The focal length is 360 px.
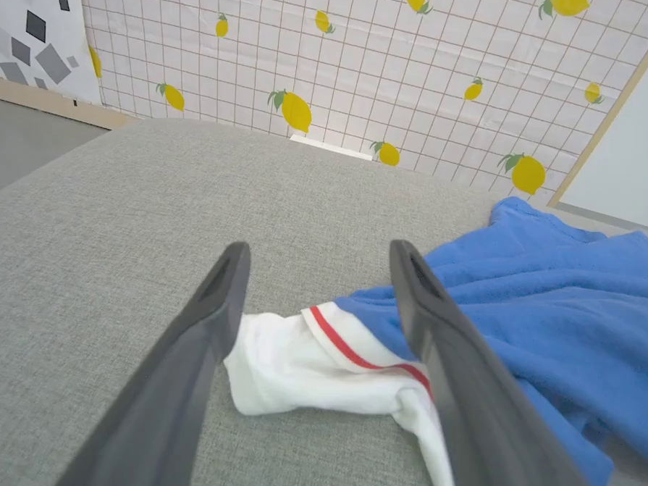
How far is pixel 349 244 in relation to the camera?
263 mm

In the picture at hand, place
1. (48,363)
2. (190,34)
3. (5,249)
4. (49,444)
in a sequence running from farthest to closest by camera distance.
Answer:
(190,34), (5,249), (48,363), (49,444)

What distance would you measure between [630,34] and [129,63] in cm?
113.1

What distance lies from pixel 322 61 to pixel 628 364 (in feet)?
2.610

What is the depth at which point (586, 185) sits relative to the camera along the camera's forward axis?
1045 mm

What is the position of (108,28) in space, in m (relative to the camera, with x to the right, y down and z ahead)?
(-0.545, -0.543, 0.821)

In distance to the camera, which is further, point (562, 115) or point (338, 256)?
point (562, 115)

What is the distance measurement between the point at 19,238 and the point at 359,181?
0.278 meters

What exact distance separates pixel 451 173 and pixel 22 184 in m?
0.862

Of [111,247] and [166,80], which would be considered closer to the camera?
[111,247]

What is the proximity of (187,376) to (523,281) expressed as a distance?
0.216 m

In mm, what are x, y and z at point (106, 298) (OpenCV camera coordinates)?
(-122, 31, 191)

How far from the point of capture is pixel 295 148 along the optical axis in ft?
1.298

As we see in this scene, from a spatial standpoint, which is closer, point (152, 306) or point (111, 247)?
point (152, 306)

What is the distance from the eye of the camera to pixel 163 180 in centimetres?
28.8

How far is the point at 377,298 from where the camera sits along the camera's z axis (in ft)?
0.685

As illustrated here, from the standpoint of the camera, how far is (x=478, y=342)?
0.072 meters

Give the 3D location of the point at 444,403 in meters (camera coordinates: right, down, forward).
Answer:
(0.023, 0.031, 0.070)

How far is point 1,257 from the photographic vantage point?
0.203 meters

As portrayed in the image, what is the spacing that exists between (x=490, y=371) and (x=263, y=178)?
0.277 metres

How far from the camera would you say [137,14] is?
790mm

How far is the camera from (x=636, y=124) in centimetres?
91.9

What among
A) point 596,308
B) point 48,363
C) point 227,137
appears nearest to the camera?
point 48,363
